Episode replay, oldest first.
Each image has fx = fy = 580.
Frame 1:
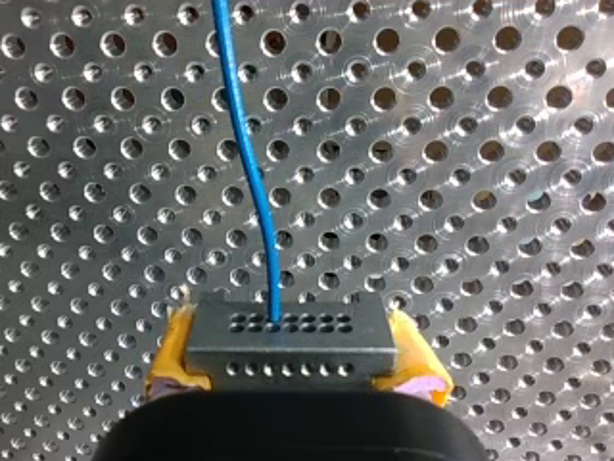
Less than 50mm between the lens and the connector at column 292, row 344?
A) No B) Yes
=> A
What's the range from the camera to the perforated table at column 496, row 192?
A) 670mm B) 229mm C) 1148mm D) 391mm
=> B
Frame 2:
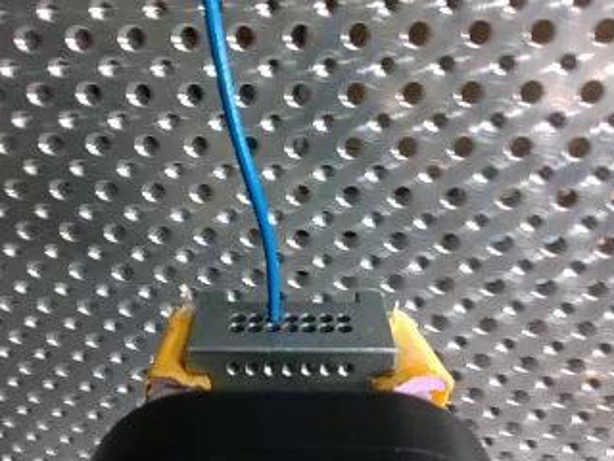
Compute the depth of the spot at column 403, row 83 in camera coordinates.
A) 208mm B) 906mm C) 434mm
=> A
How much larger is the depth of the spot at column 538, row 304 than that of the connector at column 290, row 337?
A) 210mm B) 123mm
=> B
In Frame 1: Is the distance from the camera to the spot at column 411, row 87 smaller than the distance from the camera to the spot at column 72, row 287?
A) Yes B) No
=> A
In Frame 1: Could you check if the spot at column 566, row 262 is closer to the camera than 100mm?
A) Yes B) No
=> B
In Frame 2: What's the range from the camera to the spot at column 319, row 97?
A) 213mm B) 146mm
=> A
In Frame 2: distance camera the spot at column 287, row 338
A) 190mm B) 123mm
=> B
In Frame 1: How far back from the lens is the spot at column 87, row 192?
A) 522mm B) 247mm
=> B
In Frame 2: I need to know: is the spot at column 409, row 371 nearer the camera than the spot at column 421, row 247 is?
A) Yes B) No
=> A
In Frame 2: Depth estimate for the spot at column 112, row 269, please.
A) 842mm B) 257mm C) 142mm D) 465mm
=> B
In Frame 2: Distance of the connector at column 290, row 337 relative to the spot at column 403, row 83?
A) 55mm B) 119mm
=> B
